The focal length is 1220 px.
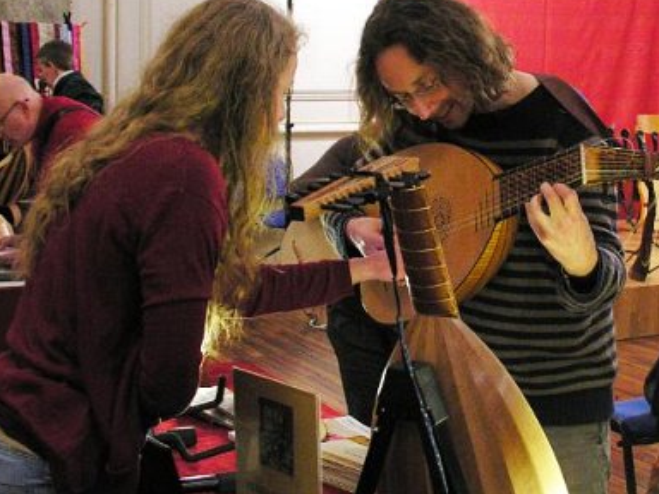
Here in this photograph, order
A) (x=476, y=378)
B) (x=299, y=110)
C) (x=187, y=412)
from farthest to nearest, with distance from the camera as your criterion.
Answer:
1. (x=299, y=110)
2. (x=187, y=412)
3. (x=476, y=378)

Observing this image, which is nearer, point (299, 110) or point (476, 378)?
point (476, 378)

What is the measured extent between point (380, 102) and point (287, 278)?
18.4 inches

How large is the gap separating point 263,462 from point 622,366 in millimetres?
4488

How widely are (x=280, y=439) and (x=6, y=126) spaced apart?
7.97 feet

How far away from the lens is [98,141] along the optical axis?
5.19 ft

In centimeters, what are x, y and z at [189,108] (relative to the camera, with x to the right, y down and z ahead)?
(-18, -18, 156)

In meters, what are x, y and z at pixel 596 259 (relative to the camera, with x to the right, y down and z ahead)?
(0.42, 0.02, 1.89)

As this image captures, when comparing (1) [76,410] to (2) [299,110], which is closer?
(1) [76,410]

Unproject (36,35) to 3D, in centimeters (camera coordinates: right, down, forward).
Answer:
(-161, -117, 688)

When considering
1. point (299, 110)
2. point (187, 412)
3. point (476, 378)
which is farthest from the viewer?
point (299, 110)

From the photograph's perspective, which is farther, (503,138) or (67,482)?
(503,138)

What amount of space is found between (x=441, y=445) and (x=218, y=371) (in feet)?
9.59

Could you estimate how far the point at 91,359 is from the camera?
4.99ft

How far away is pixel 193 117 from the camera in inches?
61.6

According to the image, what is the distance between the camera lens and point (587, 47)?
874 centimetres

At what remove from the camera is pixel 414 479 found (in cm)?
145

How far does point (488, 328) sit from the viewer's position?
2.13 metres

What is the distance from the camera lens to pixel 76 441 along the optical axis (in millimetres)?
1526

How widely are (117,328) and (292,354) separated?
482 cm

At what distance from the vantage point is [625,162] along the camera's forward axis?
192 centimetres

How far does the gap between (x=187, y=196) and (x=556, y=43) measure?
7.53m

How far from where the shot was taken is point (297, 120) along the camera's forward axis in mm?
8059
